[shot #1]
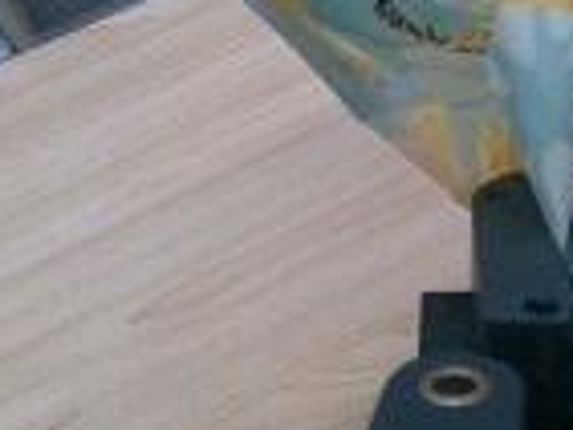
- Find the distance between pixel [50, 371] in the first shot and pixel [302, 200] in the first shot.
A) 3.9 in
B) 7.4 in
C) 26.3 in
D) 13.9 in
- A
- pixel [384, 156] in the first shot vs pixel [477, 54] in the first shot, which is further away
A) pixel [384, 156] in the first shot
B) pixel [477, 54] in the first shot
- A
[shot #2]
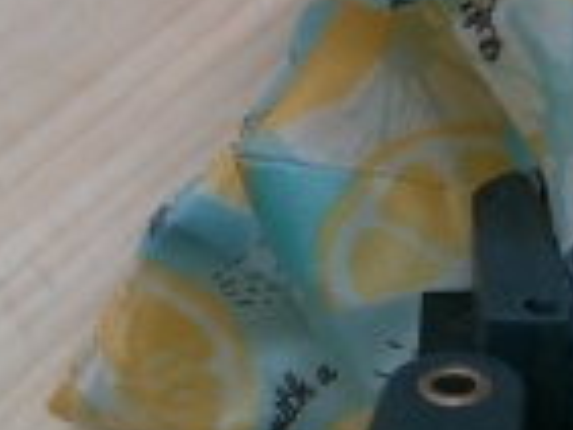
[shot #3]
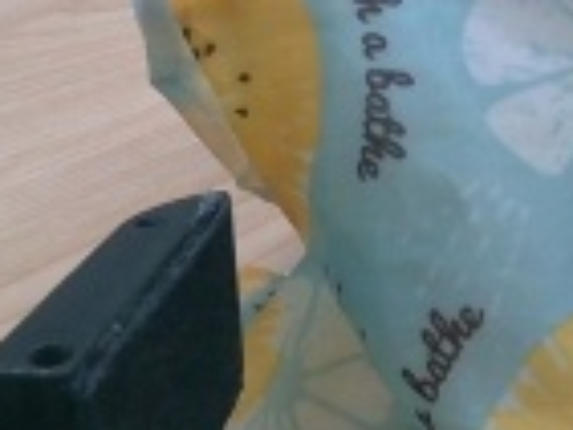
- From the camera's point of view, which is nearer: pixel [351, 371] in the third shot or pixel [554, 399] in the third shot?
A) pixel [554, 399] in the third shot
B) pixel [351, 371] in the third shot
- A
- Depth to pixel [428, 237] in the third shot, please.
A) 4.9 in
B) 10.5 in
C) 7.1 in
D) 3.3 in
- A
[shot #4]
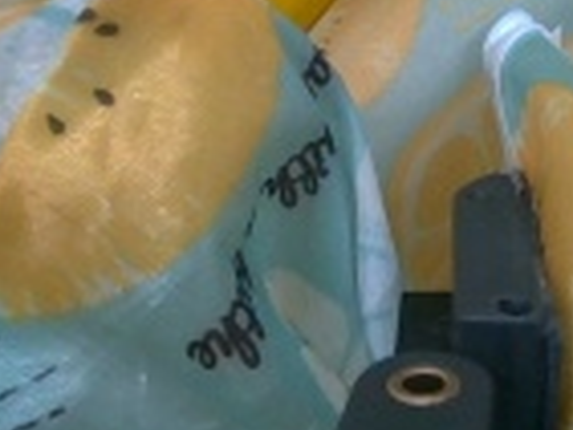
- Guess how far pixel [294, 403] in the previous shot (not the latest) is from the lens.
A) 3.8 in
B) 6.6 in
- B
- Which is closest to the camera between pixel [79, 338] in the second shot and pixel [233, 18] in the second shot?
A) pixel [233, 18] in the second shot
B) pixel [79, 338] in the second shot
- B
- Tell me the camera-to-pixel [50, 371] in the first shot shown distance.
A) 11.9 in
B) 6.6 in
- A
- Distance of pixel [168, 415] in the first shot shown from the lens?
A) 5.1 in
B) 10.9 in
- B
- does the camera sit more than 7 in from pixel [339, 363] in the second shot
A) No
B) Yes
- A
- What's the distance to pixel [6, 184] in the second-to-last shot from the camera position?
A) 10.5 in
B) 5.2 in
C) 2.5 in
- A
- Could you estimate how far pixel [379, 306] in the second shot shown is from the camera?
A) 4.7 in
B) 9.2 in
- A
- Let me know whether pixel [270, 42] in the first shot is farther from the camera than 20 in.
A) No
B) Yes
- A
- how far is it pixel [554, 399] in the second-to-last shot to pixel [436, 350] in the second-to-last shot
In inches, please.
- 0.7 in
